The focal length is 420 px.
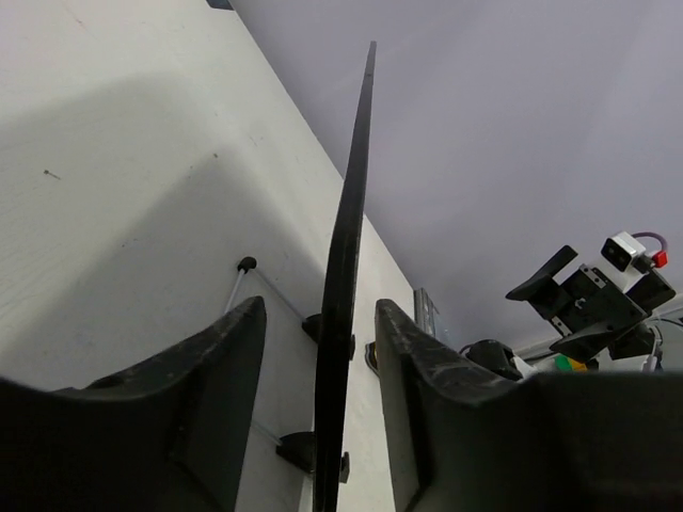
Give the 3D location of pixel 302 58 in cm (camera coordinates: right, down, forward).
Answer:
(-5.9, -38.8, 80.0)

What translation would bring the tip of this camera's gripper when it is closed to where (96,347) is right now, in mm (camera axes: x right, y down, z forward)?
(-133, 34, 93)

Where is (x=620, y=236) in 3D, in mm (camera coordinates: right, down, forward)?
(385, -32, 556)

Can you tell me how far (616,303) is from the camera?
543mm

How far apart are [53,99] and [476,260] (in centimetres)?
86.3

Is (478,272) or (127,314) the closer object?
(127,314)

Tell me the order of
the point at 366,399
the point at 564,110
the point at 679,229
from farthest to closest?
1. the point at 679,229
2. the point at 564,110
3. the point at 366,399

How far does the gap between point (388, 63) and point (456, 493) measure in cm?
83.5

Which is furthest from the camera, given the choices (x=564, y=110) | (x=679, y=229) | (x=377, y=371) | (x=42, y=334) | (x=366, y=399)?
(x=679, y=229)

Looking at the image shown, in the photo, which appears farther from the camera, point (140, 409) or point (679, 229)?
point (679, 229)

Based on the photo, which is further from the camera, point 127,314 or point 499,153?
point 499,153

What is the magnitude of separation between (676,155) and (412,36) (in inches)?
21.80

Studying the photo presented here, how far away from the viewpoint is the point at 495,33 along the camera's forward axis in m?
0.741

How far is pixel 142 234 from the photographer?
31.2cm

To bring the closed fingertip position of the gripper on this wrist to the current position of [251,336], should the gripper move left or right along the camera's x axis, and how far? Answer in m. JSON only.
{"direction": "left", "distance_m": 0.020}

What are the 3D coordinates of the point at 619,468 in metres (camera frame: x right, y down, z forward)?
(0.021, 0.015, 0.030)

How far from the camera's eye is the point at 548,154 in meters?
0.828

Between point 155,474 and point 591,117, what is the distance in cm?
93.6

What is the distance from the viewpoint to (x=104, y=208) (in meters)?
0.291

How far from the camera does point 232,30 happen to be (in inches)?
26.26

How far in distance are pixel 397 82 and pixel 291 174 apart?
1.084ft

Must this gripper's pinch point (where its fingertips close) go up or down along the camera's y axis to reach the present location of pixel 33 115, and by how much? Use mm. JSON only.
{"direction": "up", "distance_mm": 112}

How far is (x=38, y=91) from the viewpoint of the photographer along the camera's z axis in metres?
0.285

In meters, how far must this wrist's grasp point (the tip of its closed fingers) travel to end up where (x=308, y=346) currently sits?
0.314

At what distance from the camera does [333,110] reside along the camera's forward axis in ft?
2.755

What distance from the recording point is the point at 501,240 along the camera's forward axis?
93.2 centimetres

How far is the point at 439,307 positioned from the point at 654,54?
646 mm
